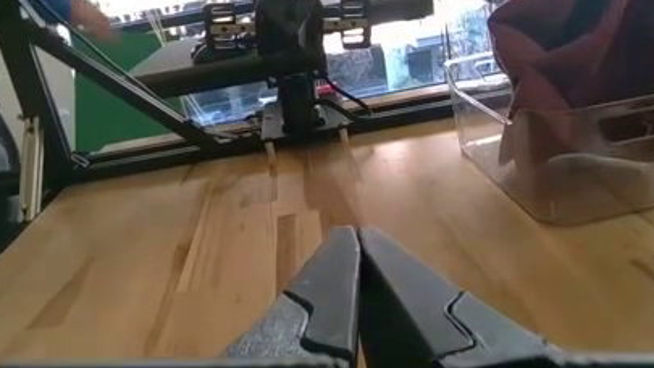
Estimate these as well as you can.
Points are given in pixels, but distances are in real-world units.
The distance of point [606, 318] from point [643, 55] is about 212 millimetres.
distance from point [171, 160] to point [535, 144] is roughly 517 millimetres
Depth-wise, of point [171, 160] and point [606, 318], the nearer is point [606, 318].
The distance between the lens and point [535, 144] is 456 millimetres.
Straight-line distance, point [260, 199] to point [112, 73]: 301 millimetres.
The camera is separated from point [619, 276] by 389 millimetres.
